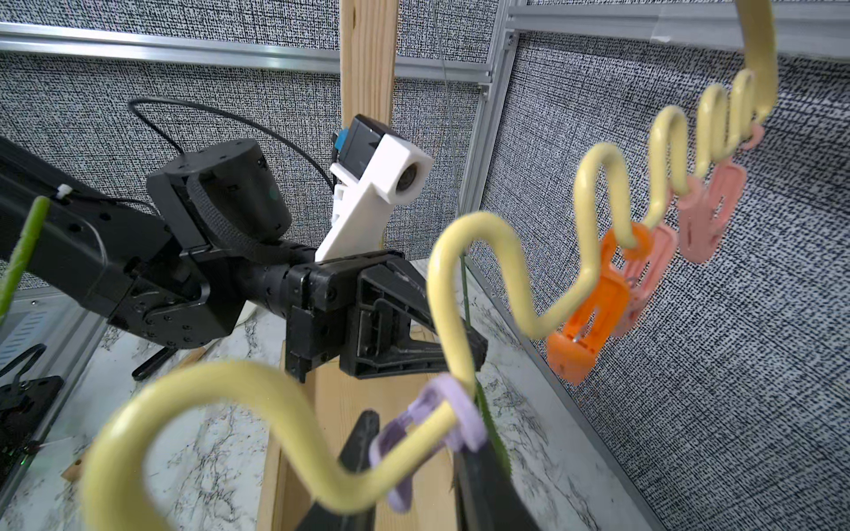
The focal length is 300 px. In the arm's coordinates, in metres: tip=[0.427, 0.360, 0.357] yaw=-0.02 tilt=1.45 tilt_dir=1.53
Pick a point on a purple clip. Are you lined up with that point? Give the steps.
Purple clip: at (470, 425)
Spot straight below the gripper: (416, 427)
Error right in the picture ≈ 0.009 m
Error up in the picture ≈ -0.014 m
Picture right, in the arm's axes = (cos(yaw), sin(yaw)) = (cos(-0.02), sin(-0.02)) = (1.000, -0.020)
Picture up, in the arm's axes = (-sin(yaw), cos(yaw)) = (0.020, 1.000)
Move = error right · picture right + error up · picture up = 0.009 · (1.000, -0.020) + (-0.014) · (0.020, 1.000) = (0.009, -0.014) m
Target = tip + move = (0.427, 0.360) + (0.009, -0.014) = (0.436, 0.346) m
Distance to move = √(0.009² + (-0.014)²) = 0.017 m
Lined up (within 0.02 m)? 0.017 < 0.02, so yes
